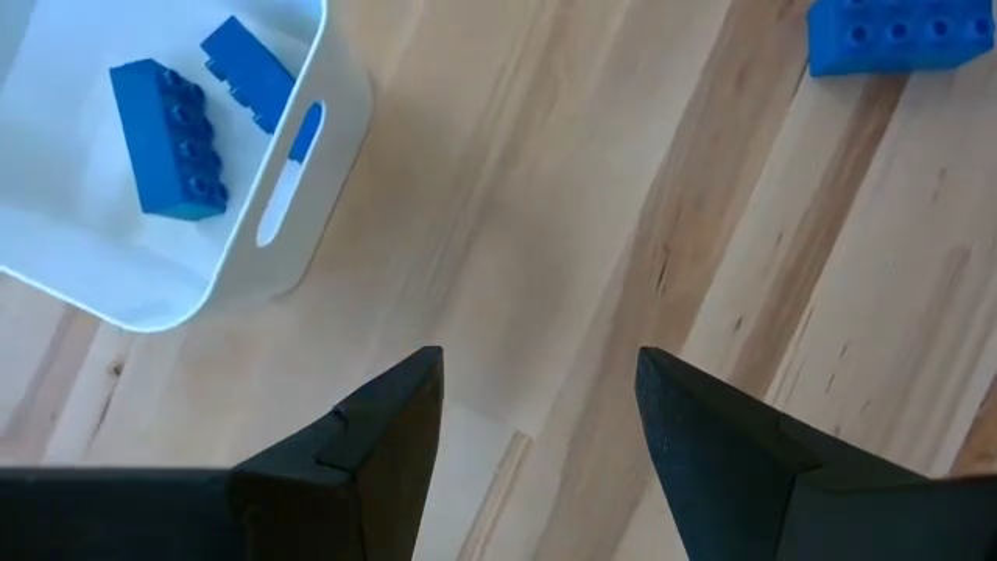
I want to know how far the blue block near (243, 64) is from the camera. around 21.2cm
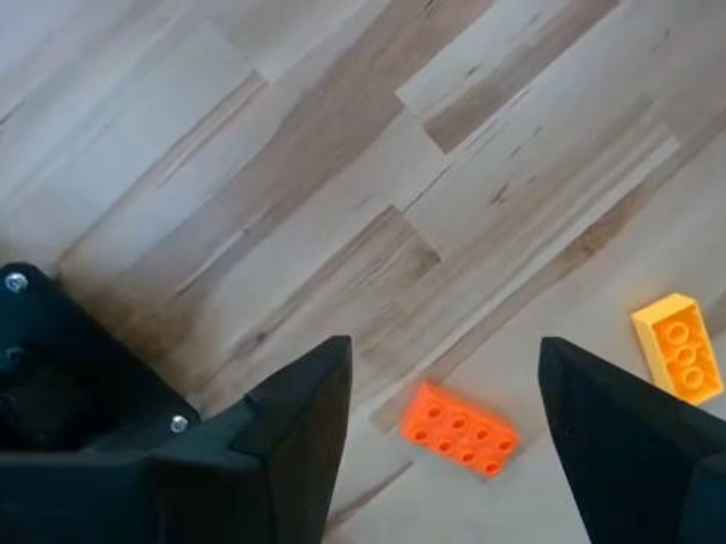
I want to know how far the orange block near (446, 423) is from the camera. around 28.4cm
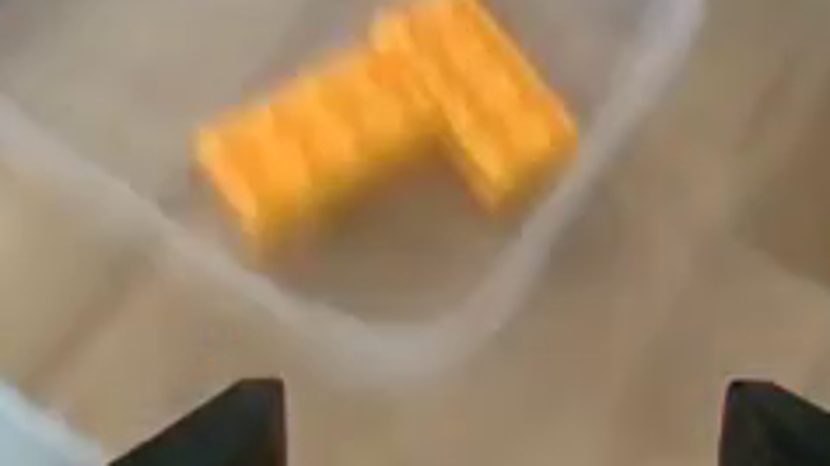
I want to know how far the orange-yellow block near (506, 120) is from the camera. around 32.4cm
